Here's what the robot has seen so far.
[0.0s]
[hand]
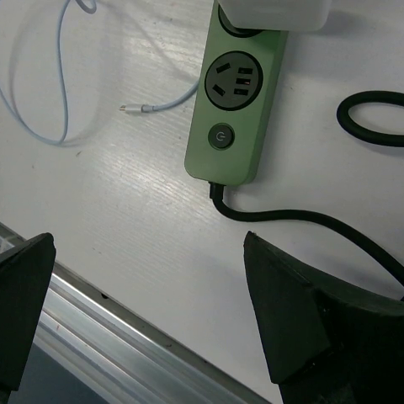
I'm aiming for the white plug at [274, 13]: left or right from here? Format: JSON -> {"answer": "right"}
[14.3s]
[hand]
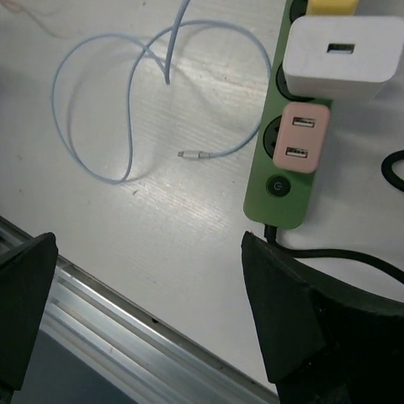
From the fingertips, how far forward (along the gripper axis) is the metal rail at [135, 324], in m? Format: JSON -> {"answer_m": 0.041}
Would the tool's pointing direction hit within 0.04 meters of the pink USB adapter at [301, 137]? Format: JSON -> {"answer": false}
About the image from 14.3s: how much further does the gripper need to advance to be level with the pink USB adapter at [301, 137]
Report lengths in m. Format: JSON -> {"answer_m": 0.071}
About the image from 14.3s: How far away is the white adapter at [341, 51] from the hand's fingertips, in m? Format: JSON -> {"answer_m": 0.141}
